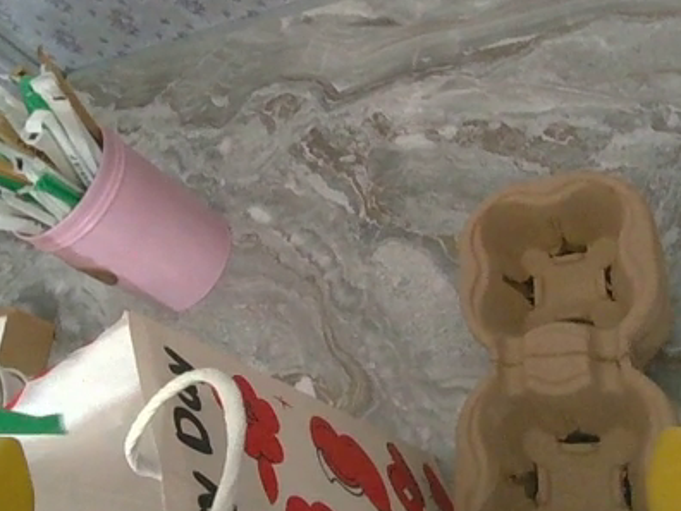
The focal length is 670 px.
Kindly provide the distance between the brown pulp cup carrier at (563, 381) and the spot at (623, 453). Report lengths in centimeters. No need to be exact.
5

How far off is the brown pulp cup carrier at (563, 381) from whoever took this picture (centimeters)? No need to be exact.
34

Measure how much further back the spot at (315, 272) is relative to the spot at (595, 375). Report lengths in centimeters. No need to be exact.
22

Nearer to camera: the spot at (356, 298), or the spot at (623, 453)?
spot at (623, 453)

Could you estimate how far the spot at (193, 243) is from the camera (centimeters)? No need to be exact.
58

